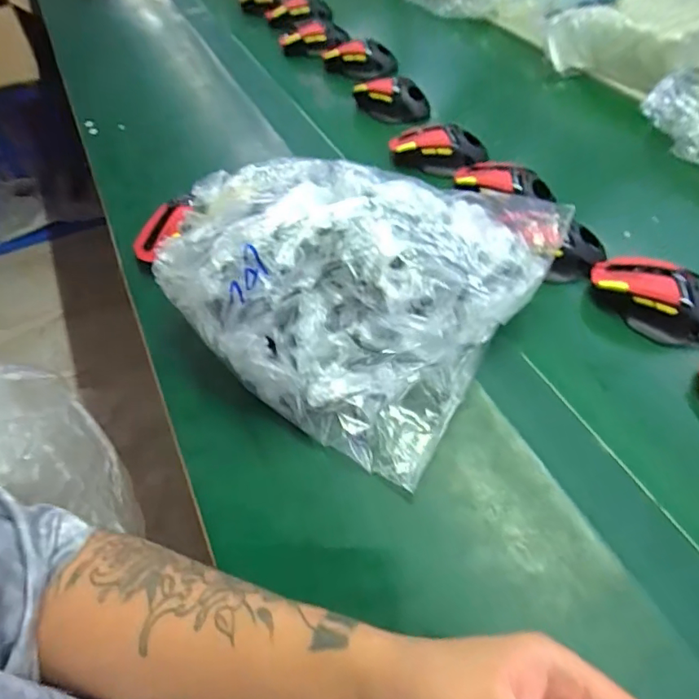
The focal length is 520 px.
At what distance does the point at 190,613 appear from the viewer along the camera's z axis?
30.4cm

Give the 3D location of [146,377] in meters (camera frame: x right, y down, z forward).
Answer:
(-0.529, 0.073, 1.345)

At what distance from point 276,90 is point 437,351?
644 millimetres

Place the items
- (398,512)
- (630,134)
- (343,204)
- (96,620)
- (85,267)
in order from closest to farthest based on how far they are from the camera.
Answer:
(96,620), (398,512), (343,204), (630,134), (85,267)

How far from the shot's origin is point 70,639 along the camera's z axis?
0.304m

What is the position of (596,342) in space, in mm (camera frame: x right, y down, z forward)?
(225, -6, 469)

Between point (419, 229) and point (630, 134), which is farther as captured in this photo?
point (630, 134)

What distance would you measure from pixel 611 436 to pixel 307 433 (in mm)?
246

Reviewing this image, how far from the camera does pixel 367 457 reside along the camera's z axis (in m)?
0.409

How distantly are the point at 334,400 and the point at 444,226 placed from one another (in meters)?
0.174

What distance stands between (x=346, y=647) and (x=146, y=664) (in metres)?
0.121

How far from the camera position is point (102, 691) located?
0.308m

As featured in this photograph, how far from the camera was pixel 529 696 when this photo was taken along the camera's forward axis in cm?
23.8

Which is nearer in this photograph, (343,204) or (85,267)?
(343,204)

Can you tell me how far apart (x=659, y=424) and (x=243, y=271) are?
358mm

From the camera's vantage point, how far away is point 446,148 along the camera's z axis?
60.7 centimetres

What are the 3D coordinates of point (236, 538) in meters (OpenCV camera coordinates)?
(-0.085, 0.143, 0.390)

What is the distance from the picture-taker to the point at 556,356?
1.506 feet

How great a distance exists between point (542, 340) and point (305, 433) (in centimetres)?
22.7

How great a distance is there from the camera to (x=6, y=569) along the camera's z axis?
11.09 inches

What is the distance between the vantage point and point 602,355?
1.517 ft

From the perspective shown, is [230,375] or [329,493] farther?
[230,375]

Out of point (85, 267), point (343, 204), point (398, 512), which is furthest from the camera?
point (85, 267)
